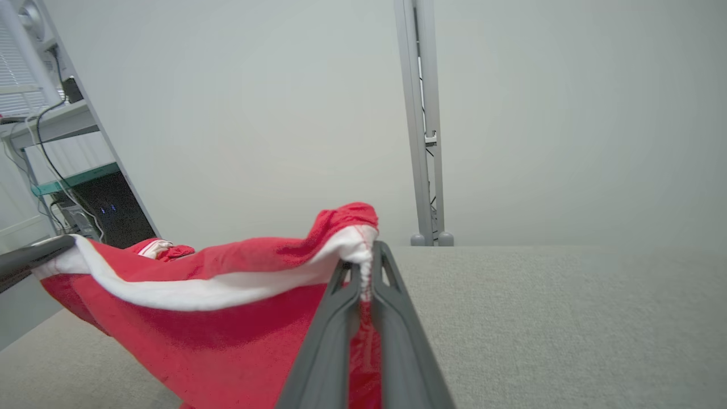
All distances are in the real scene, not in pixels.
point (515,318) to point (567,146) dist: 44cm
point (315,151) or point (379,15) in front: point (379,15)
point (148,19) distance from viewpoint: 68cm
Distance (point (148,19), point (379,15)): 59cm
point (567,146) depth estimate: 56cm
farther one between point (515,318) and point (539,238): point (539,238)
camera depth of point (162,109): 79cm
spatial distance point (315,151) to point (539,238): 58cm
